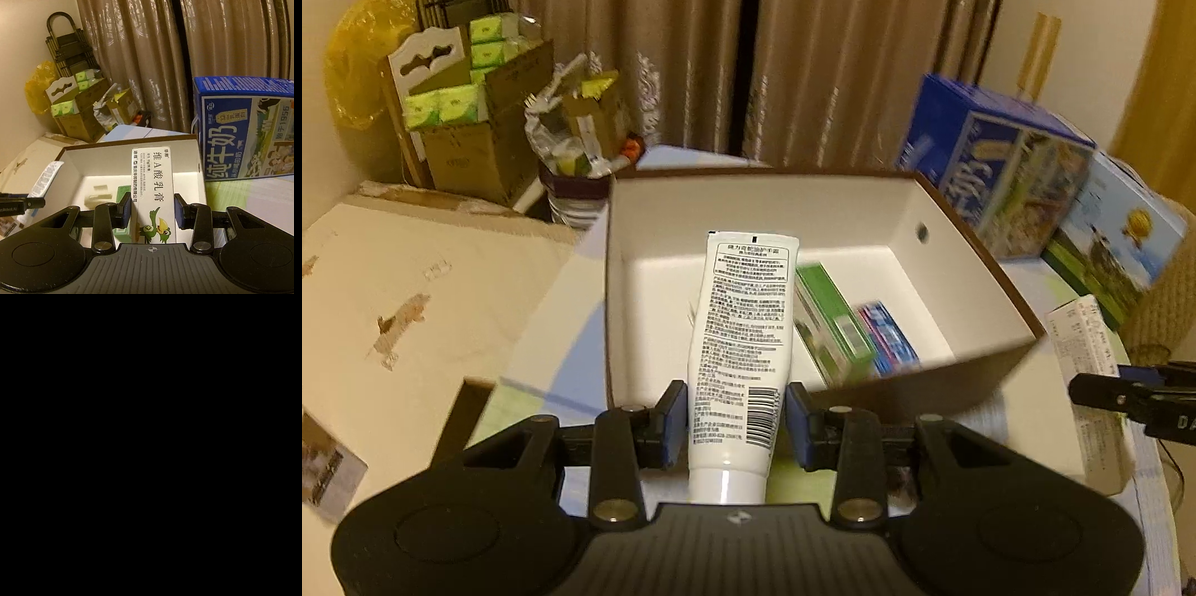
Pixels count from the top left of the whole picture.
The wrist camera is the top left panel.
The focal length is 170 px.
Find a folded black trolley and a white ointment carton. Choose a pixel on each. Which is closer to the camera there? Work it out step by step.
Folded black trolley: pixel (69, 50), depth ~ 135.9 cm
White ointment carton: pixel (153, 188), depth ~ 13.4 cm
Comparison: 13.4 < 135.9
Closer to the camera: white ointment carton
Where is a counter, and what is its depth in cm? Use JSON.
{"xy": [266, 203], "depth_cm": 30.7}
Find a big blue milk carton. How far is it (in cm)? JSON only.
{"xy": [254, 131], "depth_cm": 27.5}
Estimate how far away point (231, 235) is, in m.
0.068
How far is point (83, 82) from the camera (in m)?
1.244
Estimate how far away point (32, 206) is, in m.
0.200
